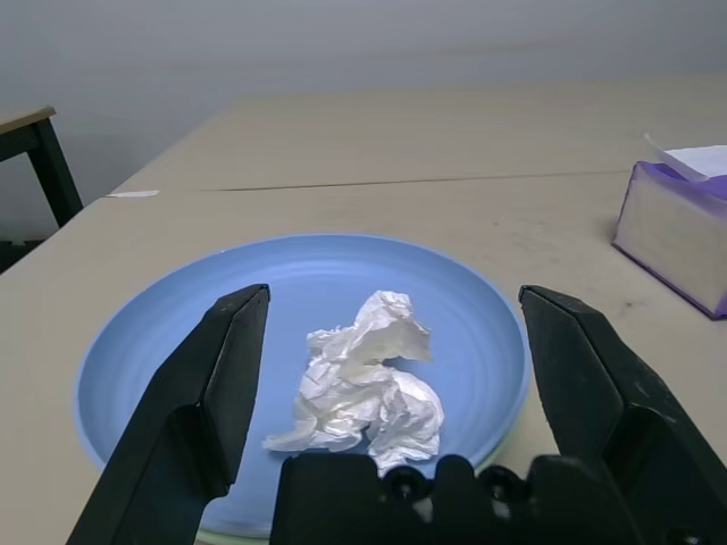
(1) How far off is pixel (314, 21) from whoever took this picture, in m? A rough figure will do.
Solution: 1.00 metres.
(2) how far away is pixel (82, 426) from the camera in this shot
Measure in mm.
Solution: 160 millimetres.
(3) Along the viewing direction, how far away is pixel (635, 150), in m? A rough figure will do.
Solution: 0.50 metres.
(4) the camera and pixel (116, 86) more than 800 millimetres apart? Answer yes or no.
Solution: Yes.
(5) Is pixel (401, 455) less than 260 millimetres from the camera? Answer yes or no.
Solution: Yes.
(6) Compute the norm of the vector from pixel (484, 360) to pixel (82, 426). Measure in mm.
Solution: 159 millimetres.
